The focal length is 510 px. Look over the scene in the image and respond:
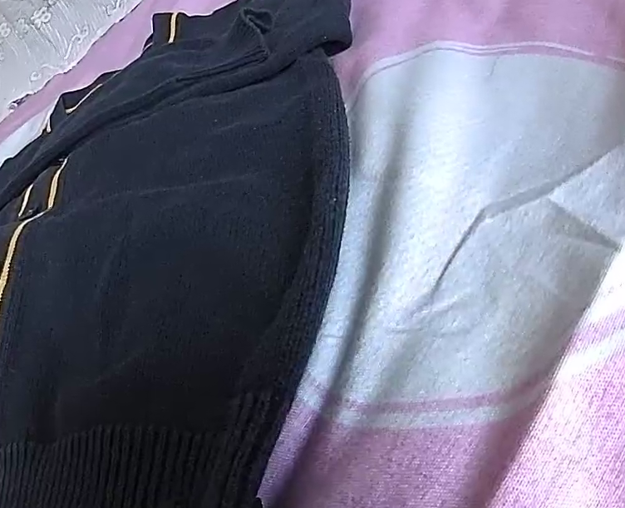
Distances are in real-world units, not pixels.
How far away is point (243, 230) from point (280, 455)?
7.8 cm

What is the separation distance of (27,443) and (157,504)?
5.9 cm

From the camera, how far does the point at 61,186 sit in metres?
0.251

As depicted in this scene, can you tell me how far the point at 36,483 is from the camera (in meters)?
0.124

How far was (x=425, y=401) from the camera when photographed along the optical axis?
0.341 ft

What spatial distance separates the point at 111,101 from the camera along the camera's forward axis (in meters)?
0.296

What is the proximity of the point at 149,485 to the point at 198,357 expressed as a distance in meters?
0.038

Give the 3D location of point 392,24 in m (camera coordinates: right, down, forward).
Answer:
(0.046, -0.122, 0.249)

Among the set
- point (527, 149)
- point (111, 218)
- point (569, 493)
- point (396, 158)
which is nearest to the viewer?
point (569, 493)

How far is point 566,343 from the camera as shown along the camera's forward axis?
0.309ft

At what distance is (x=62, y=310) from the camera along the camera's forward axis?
16.9cm

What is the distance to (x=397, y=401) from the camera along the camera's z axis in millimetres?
107

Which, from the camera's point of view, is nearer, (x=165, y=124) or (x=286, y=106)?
(x=286, y=106)

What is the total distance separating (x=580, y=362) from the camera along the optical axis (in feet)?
0.296

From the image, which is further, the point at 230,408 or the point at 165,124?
the point at 165,124

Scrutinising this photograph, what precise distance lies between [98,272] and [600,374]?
16.1cm

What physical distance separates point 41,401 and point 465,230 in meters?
0.139

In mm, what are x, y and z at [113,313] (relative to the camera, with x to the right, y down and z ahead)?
(-66, 18, 160)

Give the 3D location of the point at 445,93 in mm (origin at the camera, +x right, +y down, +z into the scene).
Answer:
(49, -59, 176)

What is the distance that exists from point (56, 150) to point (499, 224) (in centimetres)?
27.7

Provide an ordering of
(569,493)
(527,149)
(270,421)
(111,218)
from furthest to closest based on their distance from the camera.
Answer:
(111,218) > (527,149) > (270,421) > (569,493)

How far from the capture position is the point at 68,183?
0.815 feet

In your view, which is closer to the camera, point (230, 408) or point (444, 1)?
point (230, 408)
